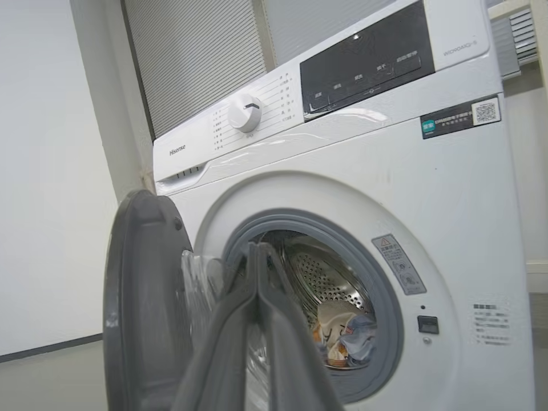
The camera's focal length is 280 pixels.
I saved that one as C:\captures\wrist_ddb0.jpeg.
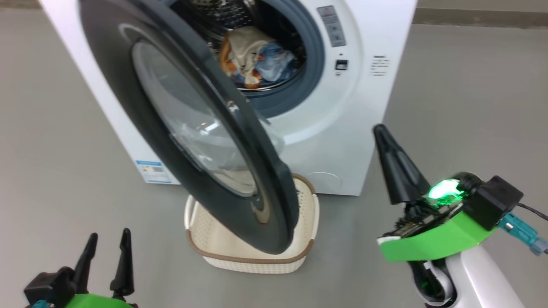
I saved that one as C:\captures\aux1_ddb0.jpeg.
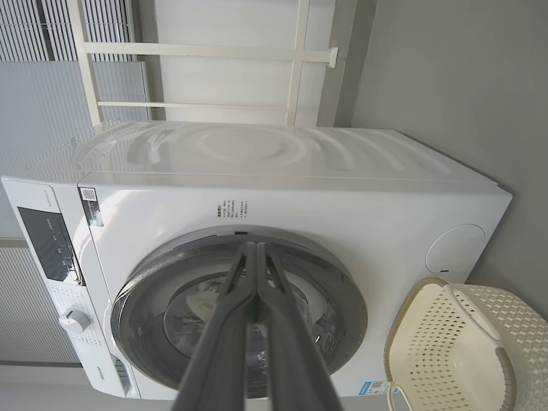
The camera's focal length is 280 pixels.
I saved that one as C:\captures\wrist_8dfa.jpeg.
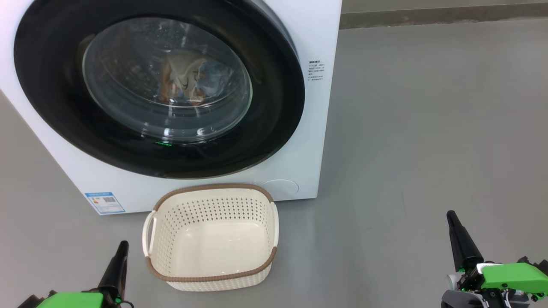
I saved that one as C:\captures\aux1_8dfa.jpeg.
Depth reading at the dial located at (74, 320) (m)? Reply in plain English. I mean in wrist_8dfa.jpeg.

The dial located at (74, 320) sits 0.486 metres from the camera.

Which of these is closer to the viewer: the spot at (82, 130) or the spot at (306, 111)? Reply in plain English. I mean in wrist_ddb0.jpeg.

Measured from the camera, the closer of the spot at (82, 130) and the spot at (306, 111) is the spot at (306, 111).

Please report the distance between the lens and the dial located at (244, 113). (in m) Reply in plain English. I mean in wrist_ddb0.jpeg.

The distance between the camera and the dial located at (244, 113) comes out to 0.409 metres.

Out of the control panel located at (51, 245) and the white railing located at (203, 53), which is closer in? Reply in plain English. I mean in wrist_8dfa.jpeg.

Between the control panel located at (51, 245) and the white railing located at (203, 53), the one more in the foreground is the control panel.

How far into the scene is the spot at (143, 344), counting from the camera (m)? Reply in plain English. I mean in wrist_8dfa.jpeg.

From where the picture was taken, the spot at (143, 344) is about 0.495 metres away.

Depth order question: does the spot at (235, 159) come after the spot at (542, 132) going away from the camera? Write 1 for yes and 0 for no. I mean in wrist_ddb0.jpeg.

0

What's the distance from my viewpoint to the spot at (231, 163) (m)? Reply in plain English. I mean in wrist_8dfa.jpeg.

From where the picture was taken, the spot at (231, 163) is about 0.445 metres away.

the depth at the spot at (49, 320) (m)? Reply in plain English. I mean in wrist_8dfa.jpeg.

The spot at (49, 320) appears at a camera distance of 1.520 metres.

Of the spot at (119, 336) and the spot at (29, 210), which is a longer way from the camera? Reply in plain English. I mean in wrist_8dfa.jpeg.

In terms of distance to the camera, between the spot at (119, 336) and the spot at (29, 210) the larger belongs to the spot at (119, 336).

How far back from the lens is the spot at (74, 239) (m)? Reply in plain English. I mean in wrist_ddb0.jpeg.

The camera sees the spot at (74, 239) at a depth of 1.319 metres.

